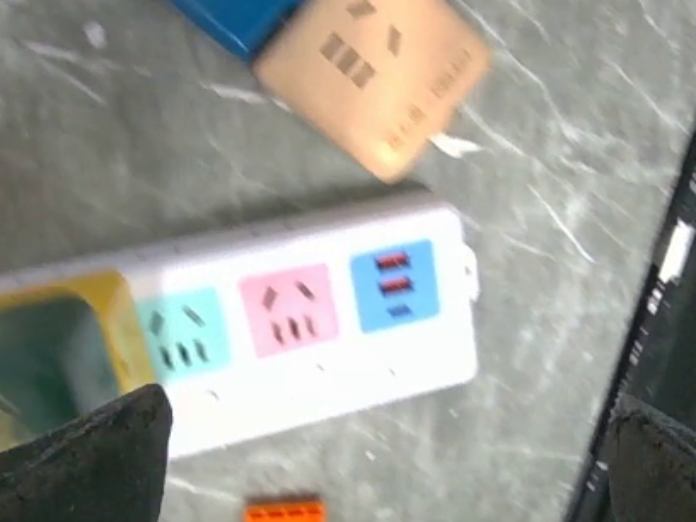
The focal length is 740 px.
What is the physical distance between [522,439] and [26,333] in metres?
0.255

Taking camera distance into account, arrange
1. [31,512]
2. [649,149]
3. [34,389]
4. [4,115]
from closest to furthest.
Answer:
[31,512] → [34,389] → [4,115] → [649,149]

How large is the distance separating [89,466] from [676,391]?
33.7 centimetres

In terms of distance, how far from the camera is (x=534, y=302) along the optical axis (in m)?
0.342

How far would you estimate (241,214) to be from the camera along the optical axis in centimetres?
30.1

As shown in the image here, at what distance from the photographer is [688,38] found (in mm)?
322

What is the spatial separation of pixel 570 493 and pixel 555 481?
14 millimetres

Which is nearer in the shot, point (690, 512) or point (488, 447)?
point (690, 512)

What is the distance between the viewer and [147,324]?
273mm

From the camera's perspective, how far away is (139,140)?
285 millimetres

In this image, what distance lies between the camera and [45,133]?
27.8 centimetres

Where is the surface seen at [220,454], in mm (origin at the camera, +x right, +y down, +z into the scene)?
(-56, 86, 327)

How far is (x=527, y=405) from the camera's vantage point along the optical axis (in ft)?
1.170

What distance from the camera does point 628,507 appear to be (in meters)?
0.124

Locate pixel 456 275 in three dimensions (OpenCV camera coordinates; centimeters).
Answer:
(4.4, 0.6, 29.4)

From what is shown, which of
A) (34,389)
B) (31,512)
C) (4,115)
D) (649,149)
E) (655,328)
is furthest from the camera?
(655,328)

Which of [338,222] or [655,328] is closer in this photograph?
[338,222]

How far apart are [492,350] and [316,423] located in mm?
89

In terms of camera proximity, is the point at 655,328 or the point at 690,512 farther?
the point at 655,328

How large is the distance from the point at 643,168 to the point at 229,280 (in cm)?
19.6

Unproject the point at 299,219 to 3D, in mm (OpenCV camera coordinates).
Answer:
(-18, -16, 296)

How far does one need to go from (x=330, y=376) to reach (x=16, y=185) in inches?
5.29

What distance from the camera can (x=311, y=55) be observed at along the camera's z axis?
23.3 centimetres
